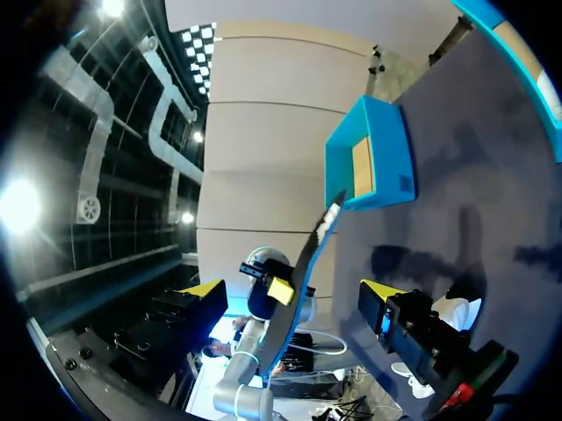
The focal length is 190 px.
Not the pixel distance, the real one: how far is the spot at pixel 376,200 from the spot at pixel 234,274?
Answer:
The direct distance between the spot at pixel 376,200 and the spot at pixel 234,274 works out to 1.82 m.
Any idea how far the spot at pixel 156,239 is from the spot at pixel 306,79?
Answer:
The vector from the spot at pixel 156,239 to the spot at pixel 306,79 has a length of 5.03 m.
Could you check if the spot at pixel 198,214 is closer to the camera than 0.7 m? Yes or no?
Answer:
No.
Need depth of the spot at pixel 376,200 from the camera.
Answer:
From where the picture was taken, the spot at pixel 376,200 is about 0.48 m away.
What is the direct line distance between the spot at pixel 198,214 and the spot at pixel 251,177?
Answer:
The distance from the spot at pixel 198,214 to the spot at pixel 251,177 is 0.71 m.
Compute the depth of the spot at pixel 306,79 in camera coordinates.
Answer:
In camera coordinates, the spot at pixel 306,79 has a depth of 1.61 m.
